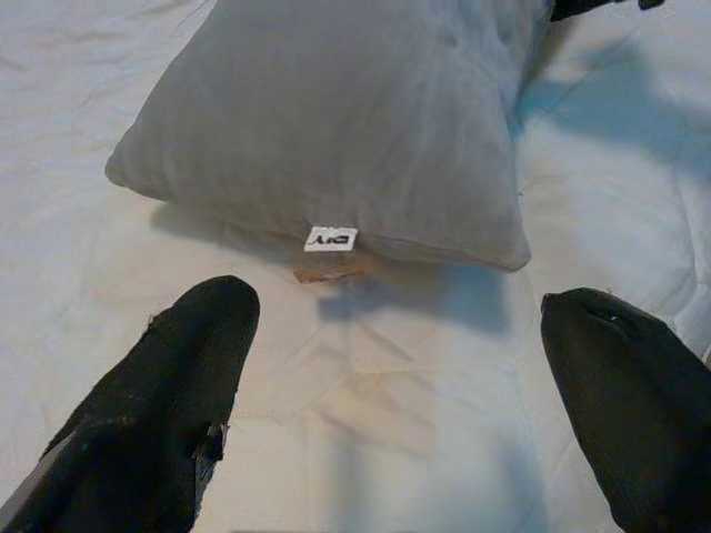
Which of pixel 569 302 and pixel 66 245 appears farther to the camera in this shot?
pixel 66 245

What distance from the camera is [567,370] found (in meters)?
0.091

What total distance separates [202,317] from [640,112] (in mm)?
374

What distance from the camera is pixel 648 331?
0.075 metres

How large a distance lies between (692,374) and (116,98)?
0.562m

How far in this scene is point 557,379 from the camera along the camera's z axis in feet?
0.319

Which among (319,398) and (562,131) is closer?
(319,398)

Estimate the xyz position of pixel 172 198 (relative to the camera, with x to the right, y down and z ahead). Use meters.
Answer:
(-0.114, -0.044, 0.276)

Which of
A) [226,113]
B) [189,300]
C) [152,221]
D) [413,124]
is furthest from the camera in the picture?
[152,221]

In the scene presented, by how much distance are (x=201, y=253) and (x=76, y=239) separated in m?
0.126

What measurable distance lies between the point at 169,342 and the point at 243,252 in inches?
10.61

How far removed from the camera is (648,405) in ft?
0.221

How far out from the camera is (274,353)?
28.8 centimetres

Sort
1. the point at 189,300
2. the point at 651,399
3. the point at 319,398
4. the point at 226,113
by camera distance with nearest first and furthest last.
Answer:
the point at 651,399 < the point at 189,300 < the point at 226,113 < the point at 319,398

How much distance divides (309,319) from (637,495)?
9.34 inches

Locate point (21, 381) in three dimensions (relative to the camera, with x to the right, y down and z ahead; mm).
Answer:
(-233, 76, 314)

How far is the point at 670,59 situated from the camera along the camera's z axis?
360 mm

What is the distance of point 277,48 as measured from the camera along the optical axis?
224mm

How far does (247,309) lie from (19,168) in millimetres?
493

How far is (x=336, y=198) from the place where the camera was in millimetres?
219

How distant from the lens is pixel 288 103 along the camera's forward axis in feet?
0.711

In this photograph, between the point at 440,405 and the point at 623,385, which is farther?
the point at 440,405

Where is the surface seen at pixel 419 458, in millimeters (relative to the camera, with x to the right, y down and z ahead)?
(32, 99, 242)
